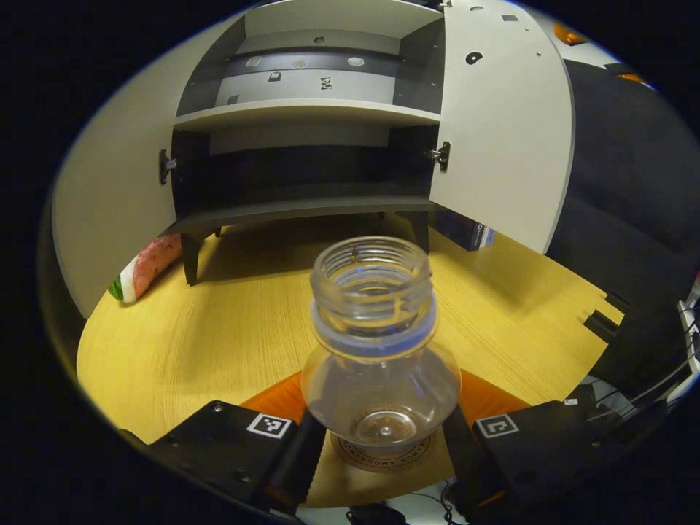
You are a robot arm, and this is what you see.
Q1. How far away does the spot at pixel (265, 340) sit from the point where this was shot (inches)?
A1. Approximately 10.7 in.

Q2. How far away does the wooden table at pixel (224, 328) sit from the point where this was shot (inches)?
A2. Approximately 11.1 in.

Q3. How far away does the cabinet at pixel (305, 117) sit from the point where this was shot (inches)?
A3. Approximately 14.3 in.

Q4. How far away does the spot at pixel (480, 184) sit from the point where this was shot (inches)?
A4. Approximately 11.0 in.

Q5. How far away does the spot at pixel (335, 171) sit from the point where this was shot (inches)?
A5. Approximately 22.0 in.

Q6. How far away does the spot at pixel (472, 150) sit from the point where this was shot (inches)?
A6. Approximately 10.9 in.

